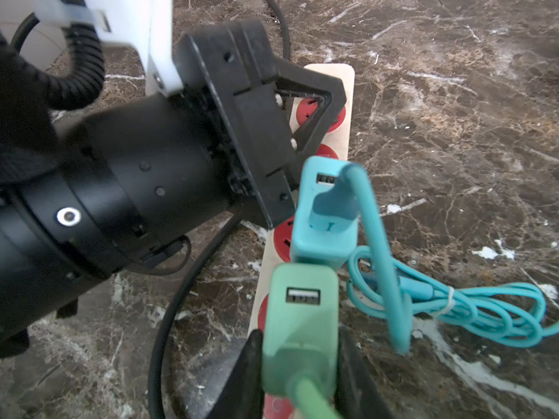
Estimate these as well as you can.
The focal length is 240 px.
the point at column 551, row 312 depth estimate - 0.125 metres
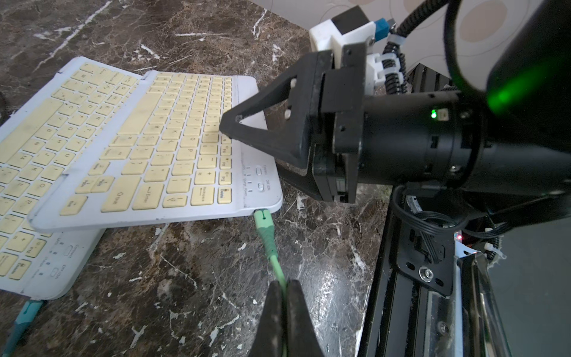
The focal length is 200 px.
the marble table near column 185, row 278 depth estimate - 0.189 metres
